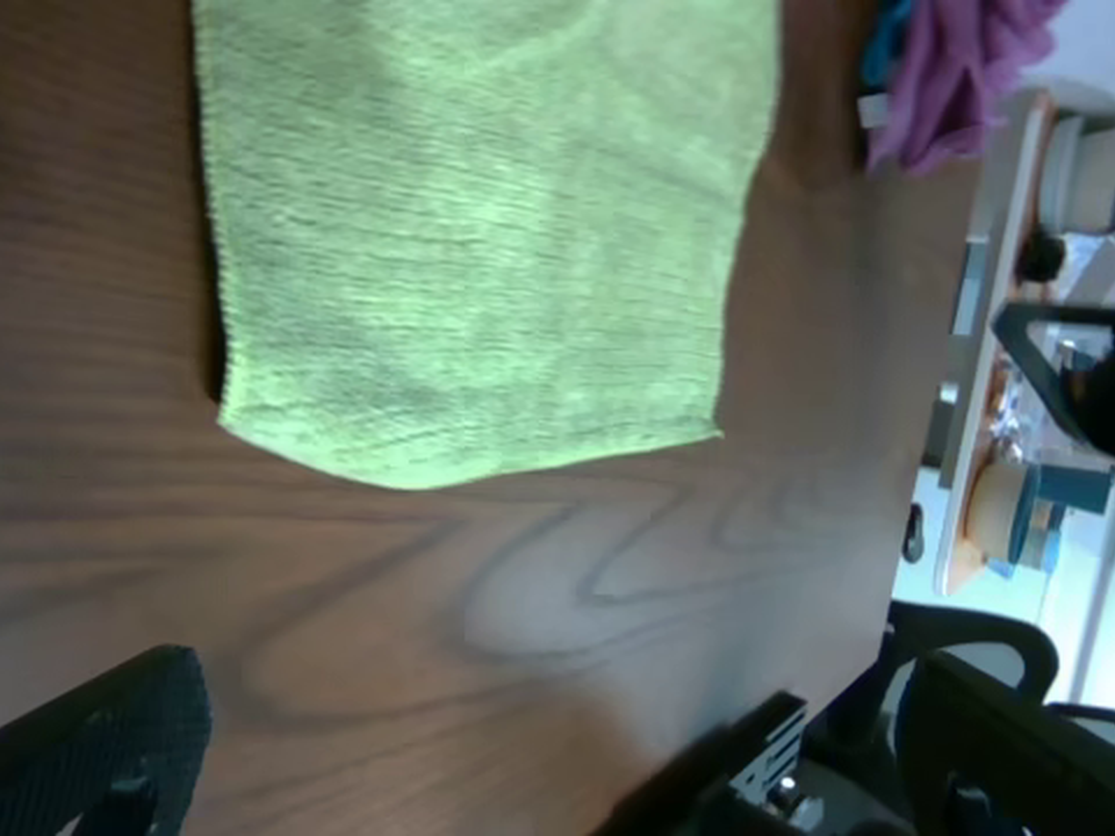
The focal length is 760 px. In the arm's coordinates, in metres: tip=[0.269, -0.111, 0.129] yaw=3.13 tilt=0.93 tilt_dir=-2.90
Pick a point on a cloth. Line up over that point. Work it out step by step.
Cloth: pixel (479, 159)
Going straight down, the gripper lands at: (73, 466)
Offset right in the picture ≈ 0.138 m
Offset up in the picture ≈ 0.079 m
Picture right, in the arm's axes = (cos(yaw), sin(yaw)) = (cos(3.13), sin(3.13)) = (-1.000, 0.012)
Picture up, in the arm's axes = (-sin(yaw), cos(yaw)) = (-0.012, -1.000)
Move = offset right × picture right + offset up × picture up = 0.138 × (-1.000, 0.012) + 0.079 × (-0.012, -1.000) = (-0.139, -0.077) m
Goal = tip + move = (0.269, -0.111) + (-0.139, -0.077) = (0.130, -0.188) m
Distance to move = √((-0.139)² + (-0.077)²) = 0.159 m
Lined up before the move (within 0.02 m)? 0.159 ≥ 0.02, so no
